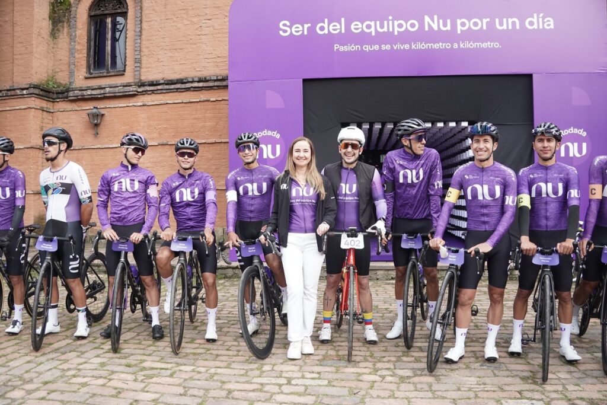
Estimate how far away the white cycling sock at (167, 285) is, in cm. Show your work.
Edges: (167, 277), (167, 292)
True size ≈ 13.0 cm
Apparent size = 292 - 277 = 15 px
Focal length ≈ 450 px
Depth = focal length × true size / apparent size = 450 × 13.0 / 15 = 390.0 cm
